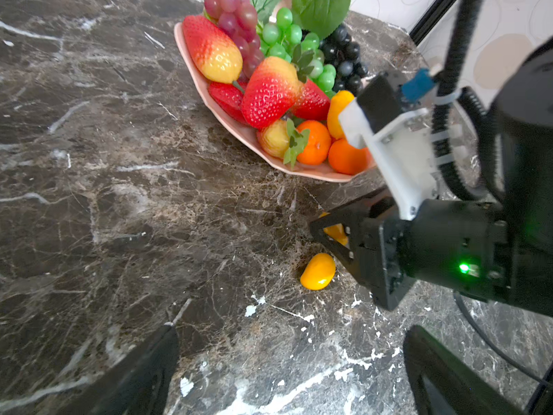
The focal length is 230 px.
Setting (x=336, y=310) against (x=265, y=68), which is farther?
(x=336, y=310)

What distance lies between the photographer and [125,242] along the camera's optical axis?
0.616 feet

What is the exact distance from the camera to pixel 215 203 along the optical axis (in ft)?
0.74

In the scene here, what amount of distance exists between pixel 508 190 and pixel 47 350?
0.26 meters

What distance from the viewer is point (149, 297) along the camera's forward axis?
0.18m

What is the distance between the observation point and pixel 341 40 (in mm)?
269

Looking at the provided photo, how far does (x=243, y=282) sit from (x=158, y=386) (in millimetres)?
123

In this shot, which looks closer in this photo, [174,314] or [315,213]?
[174,314]

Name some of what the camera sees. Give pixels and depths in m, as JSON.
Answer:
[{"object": "strawberries", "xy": [270, 93], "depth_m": 0.188}, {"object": "bowl", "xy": [306, 173], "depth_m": 0.201}, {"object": "tabletop", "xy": [105, 215], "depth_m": 0.190}]

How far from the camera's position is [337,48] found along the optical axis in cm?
28.1

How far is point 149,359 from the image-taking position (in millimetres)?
79

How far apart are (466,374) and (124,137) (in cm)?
26.8

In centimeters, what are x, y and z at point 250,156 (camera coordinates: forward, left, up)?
(26.2, 2.8, 5.4)

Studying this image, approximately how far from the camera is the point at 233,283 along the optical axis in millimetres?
204

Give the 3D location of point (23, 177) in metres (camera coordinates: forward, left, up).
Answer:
(0.182, 0.184, 0.021)

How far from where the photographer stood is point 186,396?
0.540ft

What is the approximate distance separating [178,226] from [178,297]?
55 millimetres

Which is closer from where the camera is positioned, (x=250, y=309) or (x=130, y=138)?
(x=250, y=309)
